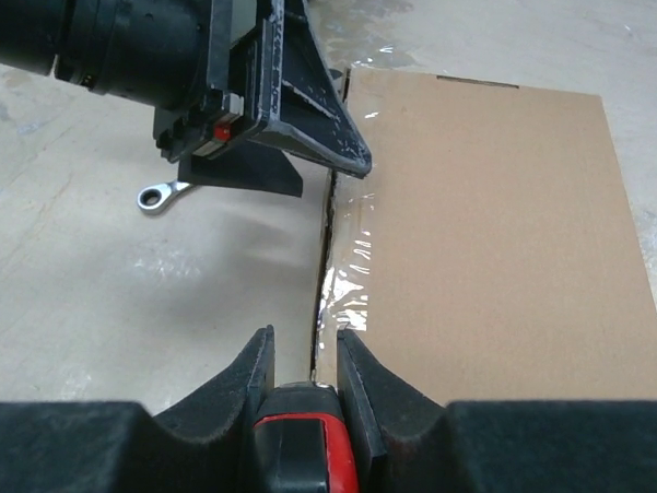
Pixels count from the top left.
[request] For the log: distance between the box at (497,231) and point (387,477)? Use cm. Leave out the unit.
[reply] 23.8
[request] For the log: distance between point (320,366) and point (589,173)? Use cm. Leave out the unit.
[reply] 21.2
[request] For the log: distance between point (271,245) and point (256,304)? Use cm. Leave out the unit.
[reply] 4.7
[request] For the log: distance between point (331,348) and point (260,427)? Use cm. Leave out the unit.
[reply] 14.5
